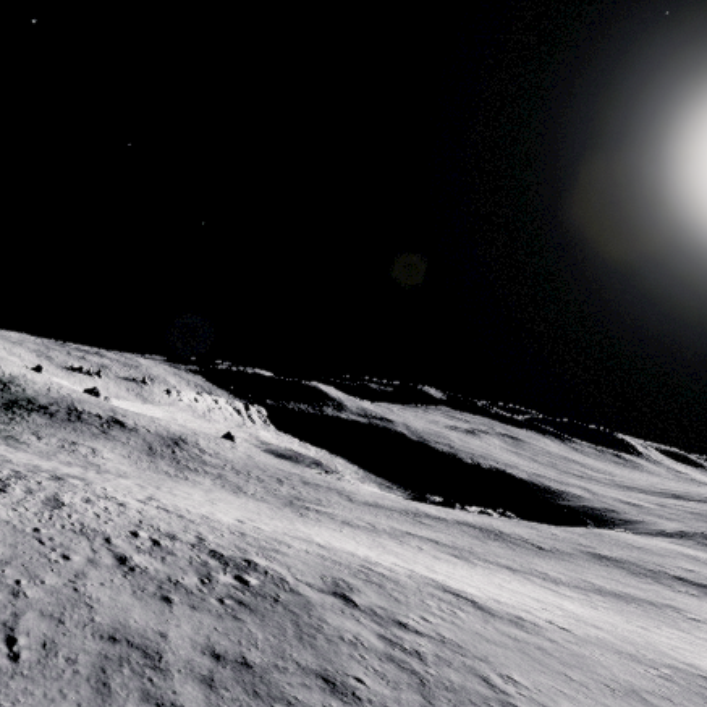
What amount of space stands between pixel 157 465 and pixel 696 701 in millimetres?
45417

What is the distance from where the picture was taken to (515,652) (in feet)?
54.3

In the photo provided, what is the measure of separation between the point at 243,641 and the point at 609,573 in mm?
42513

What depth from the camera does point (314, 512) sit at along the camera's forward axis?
4348 centimetres

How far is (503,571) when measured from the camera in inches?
1418

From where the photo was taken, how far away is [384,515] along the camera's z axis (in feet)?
167

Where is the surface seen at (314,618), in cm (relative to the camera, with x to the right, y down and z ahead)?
(-116, 718, 1500)

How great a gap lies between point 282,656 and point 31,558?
23.7 feet

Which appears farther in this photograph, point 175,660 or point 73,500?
point 73,500

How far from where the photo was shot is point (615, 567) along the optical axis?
49974 millimetres

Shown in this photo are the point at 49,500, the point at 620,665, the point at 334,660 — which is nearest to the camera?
the point at 334,660

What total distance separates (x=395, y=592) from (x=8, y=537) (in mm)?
12690

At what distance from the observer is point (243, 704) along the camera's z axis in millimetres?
10328

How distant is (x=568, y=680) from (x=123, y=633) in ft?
38.4

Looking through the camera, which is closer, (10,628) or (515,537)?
(10,628)

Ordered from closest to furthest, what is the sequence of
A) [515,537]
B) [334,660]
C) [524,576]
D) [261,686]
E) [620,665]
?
[261,686]
[334,660]
[620,665]
[524,576]
[515,537]

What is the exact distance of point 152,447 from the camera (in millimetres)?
59261

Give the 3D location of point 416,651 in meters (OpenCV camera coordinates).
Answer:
(1.54, 7.71, 14.67)

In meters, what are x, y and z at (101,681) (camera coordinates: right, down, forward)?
(-4.67, 5.95, 9.82)

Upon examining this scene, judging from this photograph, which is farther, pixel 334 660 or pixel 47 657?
pixel 334 660

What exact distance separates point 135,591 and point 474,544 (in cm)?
3744

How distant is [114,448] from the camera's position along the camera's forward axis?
53599mm

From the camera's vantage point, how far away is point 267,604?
1513 cm
